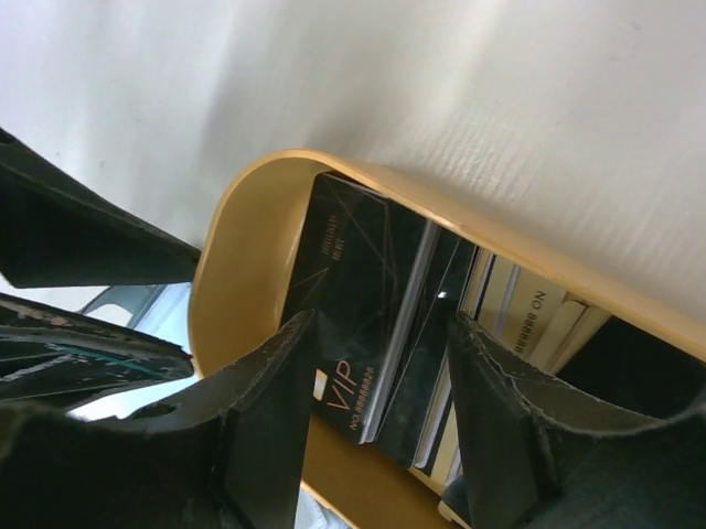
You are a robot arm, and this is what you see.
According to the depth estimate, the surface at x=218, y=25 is 0.218 m from the camera.
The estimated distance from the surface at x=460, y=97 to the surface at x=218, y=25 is 0.122 m.
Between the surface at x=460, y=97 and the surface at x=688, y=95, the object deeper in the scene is the surface at x=460, y=97.
